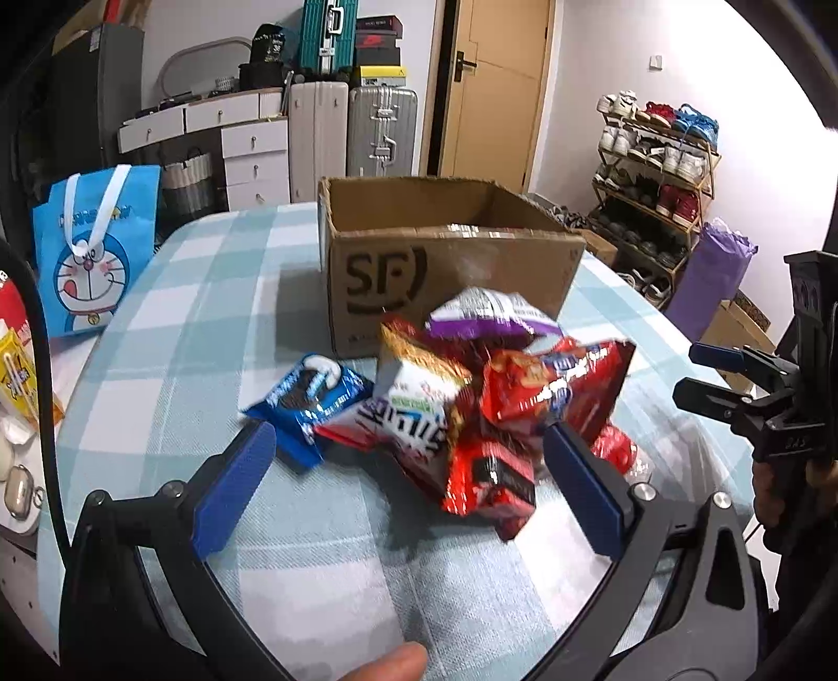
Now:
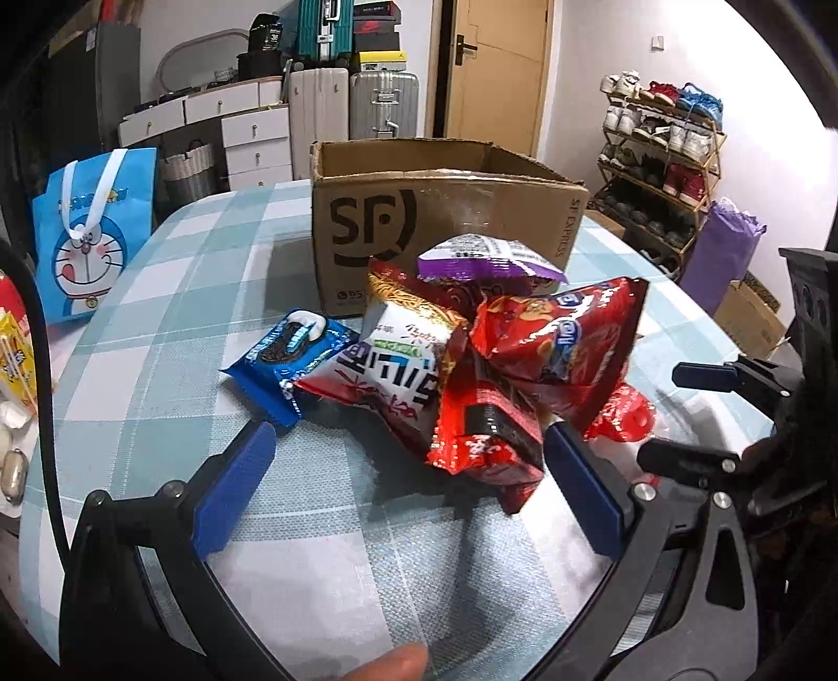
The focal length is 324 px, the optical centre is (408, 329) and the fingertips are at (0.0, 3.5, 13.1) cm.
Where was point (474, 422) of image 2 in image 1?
[479, 472]
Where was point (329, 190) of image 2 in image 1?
[345, 246]
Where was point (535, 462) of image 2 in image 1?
[529, 500]
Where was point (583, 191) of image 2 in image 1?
[581, 241]
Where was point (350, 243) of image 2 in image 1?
[363, 293]
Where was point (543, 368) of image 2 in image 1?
[538, 425]
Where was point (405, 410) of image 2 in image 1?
[418, 457]
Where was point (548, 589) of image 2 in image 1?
[538, 603]
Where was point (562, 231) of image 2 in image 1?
[559, 280]
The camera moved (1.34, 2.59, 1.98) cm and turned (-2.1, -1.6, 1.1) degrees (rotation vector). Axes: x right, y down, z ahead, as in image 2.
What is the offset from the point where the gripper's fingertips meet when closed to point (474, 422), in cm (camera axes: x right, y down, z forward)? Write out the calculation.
Same point in image 1: (479, 472)
Lens distortion: too large to triangulate
Depth by eye ≈ 12.7 cm
Right of the camera ≈ 2.7 cm
Down from the camera ≈ 3.8 cm
From the fingertips = (right, down, depth) - fingertips = (2.7, 3.8, 12.7) - (0.0, 3.5, 13.1) = (2.7, 0.3, -0.4) cm
If I closed now, would that point be between the fingertips? maybe
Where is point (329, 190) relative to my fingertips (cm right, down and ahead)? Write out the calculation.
Same point in image 1: (345, 246)
Lens distortion: too large to triangulate
Depth by eye ≈ 18.8 cm
Right of the camera ≈ -5.1 cm
Down from the camera ≈ -8.8 cm
From the fingertips = (right, down, depth) - fingertips = (-5.1, -8.8, 18.8) - (0.0, 3.5, 13.1) = (-5.1, -12.3, 5.7) cm
If I closed now, would that point be between the fingertips? no
